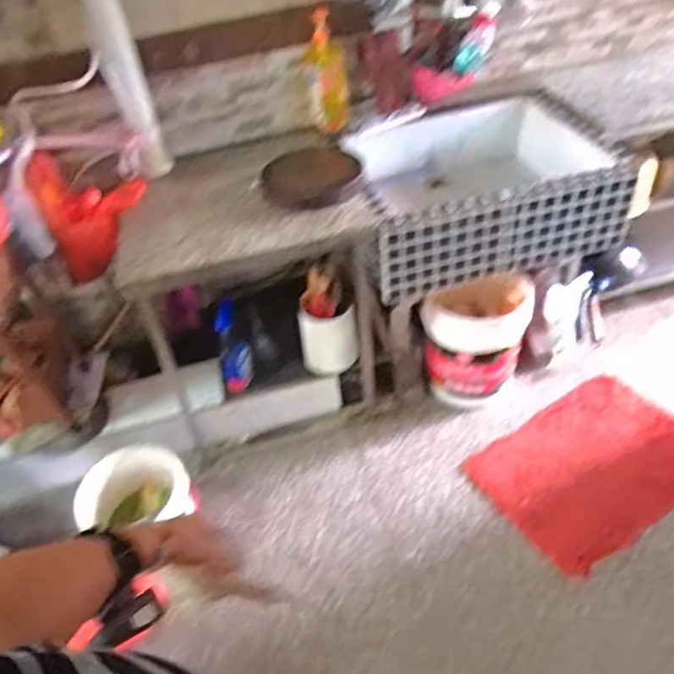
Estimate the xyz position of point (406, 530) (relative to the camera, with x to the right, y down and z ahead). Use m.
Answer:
(0.185, 0.517, 1.550)

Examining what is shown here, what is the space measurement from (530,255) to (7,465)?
1.54 meters

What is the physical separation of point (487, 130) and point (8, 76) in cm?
128.1

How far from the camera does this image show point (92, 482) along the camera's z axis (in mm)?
1466

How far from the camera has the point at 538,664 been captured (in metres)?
1.31

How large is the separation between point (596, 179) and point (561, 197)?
0.09 meters

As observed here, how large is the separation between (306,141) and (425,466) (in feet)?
3.25

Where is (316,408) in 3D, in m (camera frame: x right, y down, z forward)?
(-0.066, 0.223, 1.821)

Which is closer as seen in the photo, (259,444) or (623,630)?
(623,630)

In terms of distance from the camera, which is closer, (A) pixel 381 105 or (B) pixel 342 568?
(B) pixel 342 568

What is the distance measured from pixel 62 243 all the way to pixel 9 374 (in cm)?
41.5

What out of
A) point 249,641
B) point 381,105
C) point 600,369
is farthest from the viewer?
point 600,369

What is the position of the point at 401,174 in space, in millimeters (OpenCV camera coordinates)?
(195, -497, 1790)

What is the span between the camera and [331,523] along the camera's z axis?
1581 millimetres

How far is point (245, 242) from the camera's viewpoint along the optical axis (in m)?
1.33

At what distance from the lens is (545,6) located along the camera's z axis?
1673mm

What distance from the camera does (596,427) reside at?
1.76 metres

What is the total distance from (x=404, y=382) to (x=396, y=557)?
1.901 feet

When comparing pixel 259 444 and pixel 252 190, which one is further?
pixel 259 444

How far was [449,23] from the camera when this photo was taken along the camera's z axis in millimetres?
1528

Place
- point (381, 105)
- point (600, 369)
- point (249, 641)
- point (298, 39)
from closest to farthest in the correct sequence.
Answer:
1. point (249, 641)
2. point (298, 39)
3. point (381, 105)
4. point (600, 369)

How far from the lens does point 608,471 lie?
1649 millimetres

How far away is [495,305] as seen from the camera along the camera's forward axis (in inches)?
70.83
